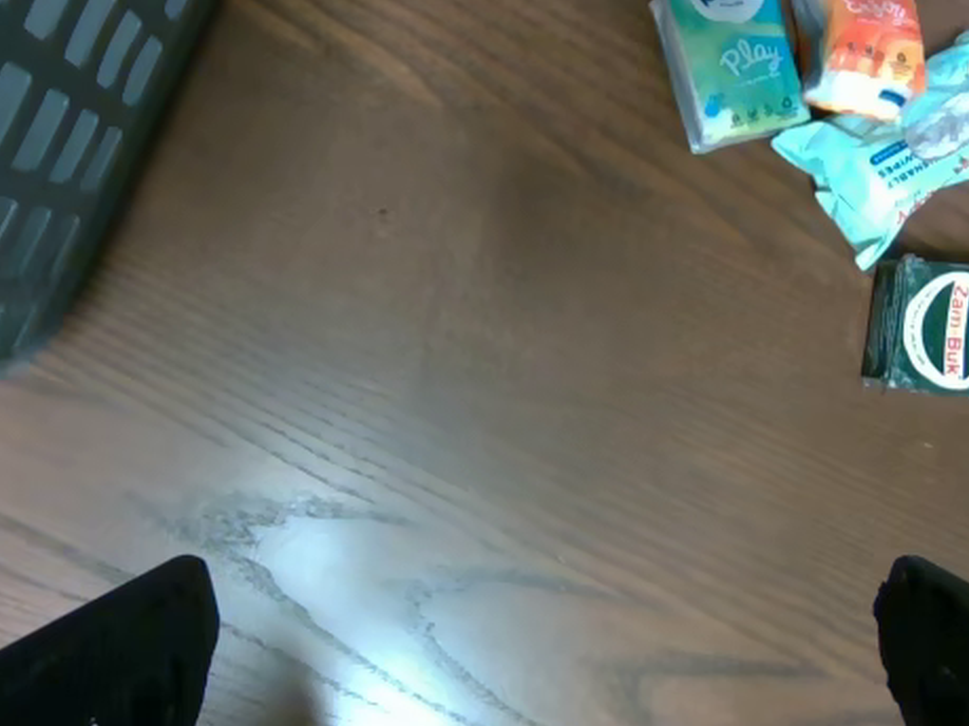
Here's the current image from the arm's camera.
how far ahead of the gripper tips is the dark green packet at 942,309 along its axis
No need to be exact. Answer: 9 in or so.
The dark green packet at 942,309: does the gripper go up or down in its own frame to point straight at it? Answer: The gripper should go down.
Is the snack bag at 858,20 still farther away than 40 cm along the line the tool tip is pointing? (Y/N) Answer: N.
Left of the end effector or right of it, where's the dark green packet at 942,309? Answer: It's right for the dark green packet at 942,309.
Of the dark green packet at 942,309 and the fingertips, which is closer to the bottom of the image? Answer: The fingertips are closer to the bottom edge than the dark green packet at 942,309.
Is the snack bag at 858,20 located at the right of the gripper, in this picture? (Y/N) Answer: Y.
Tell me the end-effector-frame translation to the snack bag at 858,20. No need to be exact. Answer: Move 5 in to the right, 3 in up and 10 in forward.
